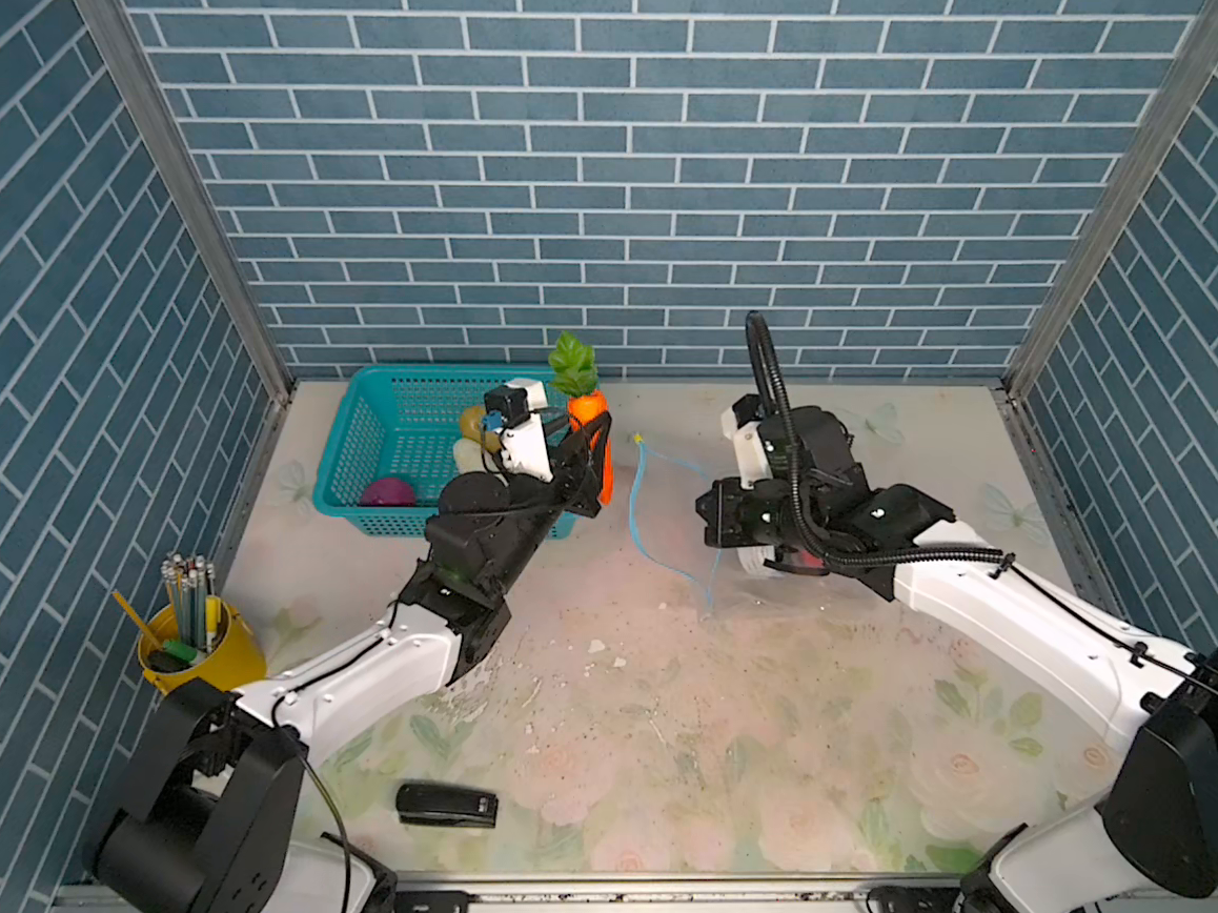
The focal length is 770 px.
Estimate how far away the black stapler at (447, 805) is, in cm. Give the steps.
Actual size ≈ 11.1 cm
Edge pixels: (392, 805), (502, 805)
Size in pixels = 502 − 392 = 110 px
Depth = focal length × actual size / size in pixels = 770 × 11.1 / 110 = 77.7 cm
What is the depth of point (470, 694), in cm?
91.2
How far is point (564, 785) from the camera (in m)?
0.848
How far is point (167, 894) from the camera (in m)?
0.424
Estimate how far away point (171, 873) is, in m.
0.429
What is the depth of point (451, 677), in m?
0.627
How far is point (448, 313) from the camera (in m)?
1.162
